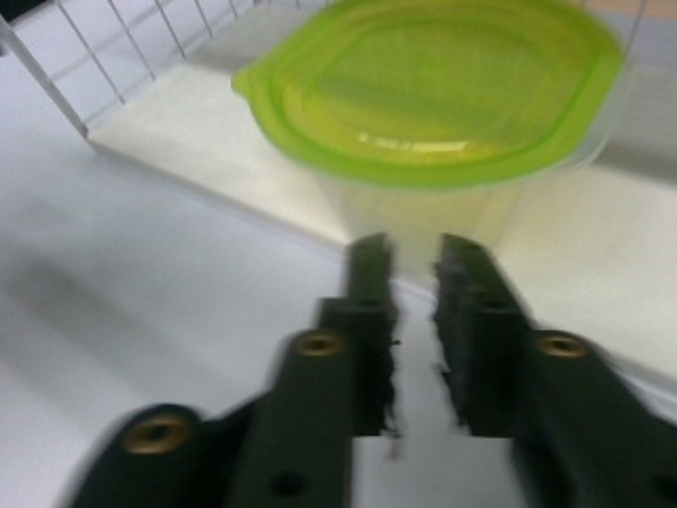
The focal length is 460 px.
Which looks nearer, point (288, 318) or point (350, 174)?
point (350, 174)

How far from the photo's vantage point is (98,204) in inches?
9.51

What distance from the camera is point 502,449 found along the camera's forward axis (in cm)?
13.8

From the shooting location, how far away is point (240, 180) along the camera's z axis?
0.214 meters

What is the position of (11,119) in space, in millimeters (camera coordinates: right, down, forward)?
(-209, -86, 307)

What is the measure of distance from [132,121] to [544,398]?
0.258 meters

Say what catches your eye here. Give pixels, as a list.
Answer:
- tub (438, 96)

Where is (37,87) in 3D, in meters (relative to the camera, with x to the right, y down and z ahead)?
(-0.207, -0.114, 0.328)

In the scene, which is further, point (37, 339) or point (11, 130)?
point (11, 130)

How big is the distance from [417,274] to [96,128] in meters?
0.199

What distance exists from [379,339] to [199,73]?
0.248 meters

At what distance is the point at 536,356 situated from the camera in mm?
67

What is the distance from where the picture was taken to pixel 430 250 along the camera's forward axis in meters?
0.175

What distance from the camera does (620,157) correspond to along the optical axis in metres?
0.180

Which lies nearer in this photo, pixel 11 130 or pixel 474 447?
pixel 474 447

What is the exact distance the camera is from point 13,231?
24.0 centimetres

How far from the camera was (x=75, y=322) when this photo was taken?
0.650 feet

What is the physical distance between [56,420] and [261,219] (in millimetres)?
107
